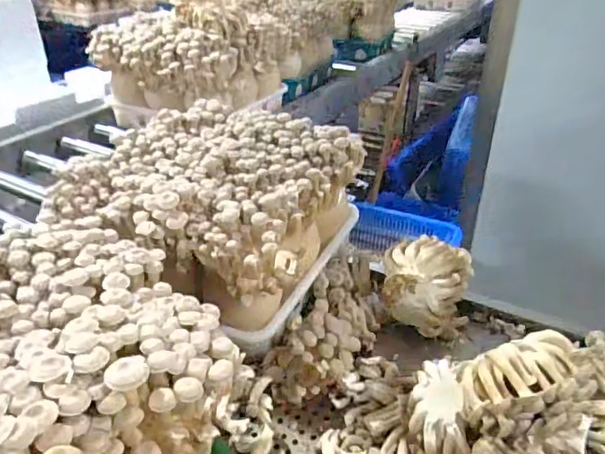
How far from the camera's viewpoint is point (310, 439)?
0.769 metres

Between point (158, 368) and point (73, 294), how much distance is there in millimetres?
182

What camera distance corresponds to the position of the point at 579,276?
1504 millimetres

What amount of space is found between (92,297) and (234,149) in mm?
430

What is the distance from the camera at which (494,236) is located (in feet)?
5.779

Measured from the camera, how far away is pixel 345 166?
98.2 centimetres

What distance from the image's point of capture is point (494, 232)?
1.755 m

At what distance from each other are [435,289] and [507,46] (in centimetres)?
99.4

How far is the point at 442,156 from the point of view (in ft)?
9.161

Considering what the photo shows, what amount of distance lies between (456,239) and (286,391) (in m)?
0.951

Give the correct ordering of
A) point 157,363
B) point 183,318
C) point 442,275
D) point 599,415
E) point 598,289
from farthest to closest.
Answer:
1. point 598,289
2. point 442,275
3. point 599,415
4. point 183,318
5. point 157,363

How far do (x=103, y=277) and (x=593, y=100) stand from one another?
52.82 inches

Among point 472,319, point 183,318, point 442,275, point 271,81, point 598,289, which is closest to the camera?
point 183,318

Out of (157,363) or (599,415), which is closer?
(157,363)

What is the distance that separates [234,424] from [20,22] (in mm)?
2462

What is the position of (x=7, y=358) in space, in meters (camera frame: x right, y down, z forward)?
(-0.291, 0.130, 0.503)

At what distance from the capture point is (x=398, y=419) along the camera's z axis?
2.468 feet

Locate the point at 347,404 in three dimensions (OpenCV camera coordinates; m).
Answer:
(0.072, 0.284, 0.815)

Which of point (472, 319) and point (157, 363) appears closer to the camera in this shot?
point (157, 363)

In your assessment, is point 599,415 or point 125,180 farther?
point 125,180

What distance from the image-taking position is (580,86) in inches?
55.12

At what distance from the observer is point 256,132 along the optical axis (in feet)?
3.480

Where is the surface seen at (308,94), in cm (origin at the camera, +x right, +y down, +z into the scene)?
(2.3, -52.6, 201.7)
